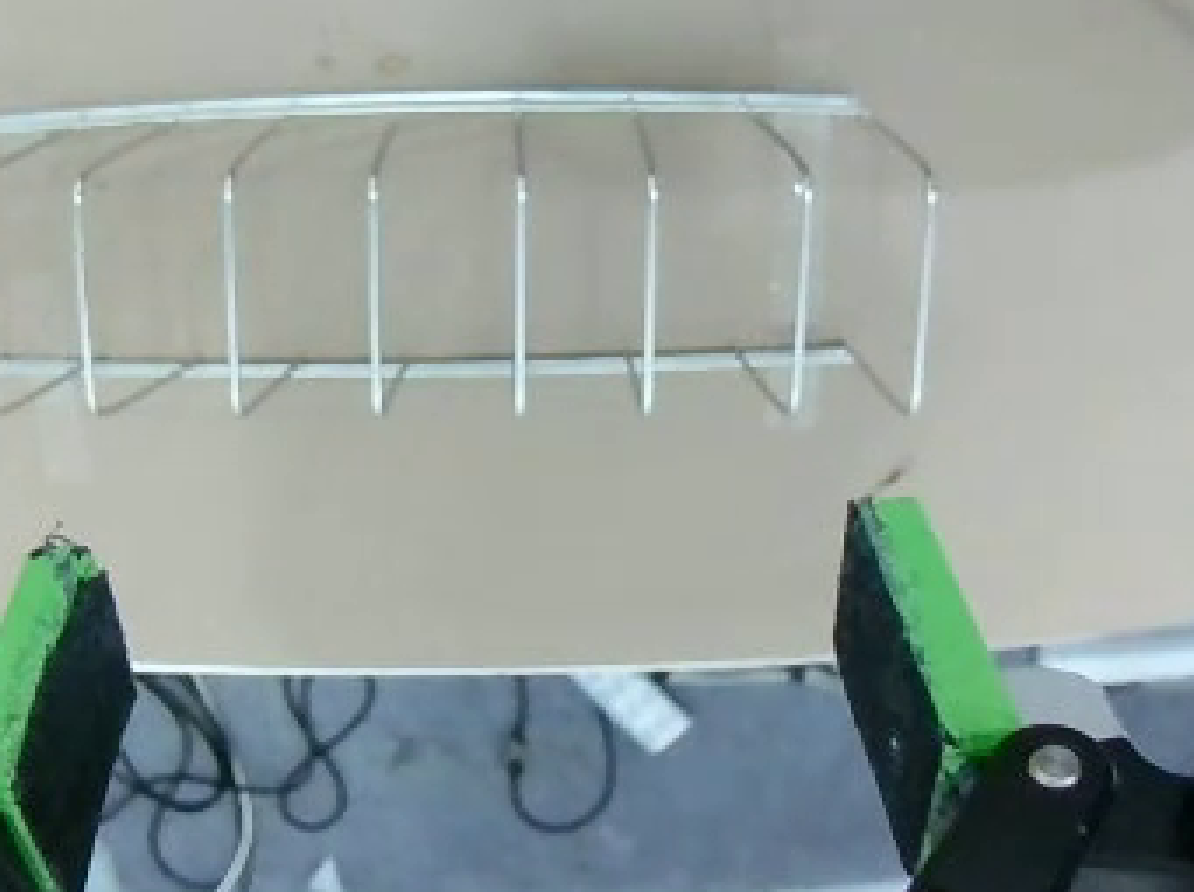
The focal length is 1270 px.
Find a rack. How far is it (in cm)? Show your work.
Location: (85, 148)
Edges: (393, 405), (394, 90)
Size in pixels = sqrt((394 - 393)^2 + (405 - 90)^2) = 315 px
Actual size ≈ 10.7 cm
Distance from the camera = focal length * actual size / size in pixels = 1270 * 10.7 / 315 = 43.1 cm
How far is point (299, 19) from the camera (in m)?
0.407
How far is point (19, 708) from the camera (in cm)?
10.5
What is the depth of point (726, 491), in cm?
43.9
